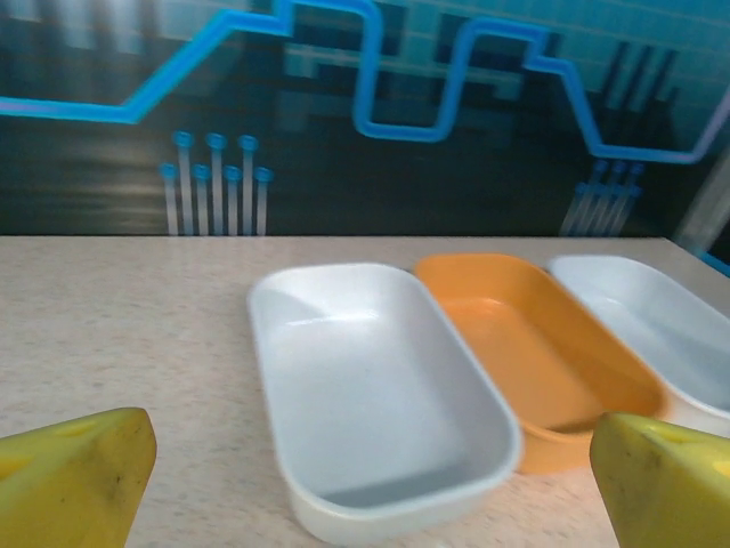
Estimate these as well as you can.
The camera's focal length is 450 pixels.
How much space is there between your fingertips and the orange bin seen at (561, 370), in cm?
I'd put it at 41.5 centimeters.
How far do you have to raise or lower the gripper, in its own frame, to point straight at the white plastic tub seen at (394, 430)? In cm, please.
The up/down move of the end effector in its own frame that lines it up with the white plastic tub seen at (394, 430) is 20.5 centimeters down.
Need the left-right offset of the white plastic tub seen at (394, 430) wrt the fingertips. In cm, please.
Something like 1.9 centimeters right.
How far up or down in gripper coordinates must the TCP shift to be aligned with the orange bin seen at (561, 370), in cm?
In the gripper's own frame, the vertical correction needed to align with the orange bin seen at (561, 370) is 22.0 centimeters down.
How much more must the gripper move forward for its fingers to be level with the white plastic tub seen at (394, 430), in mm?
The white plastic tub seen at (394, 430) is 196 millimeters ahead.
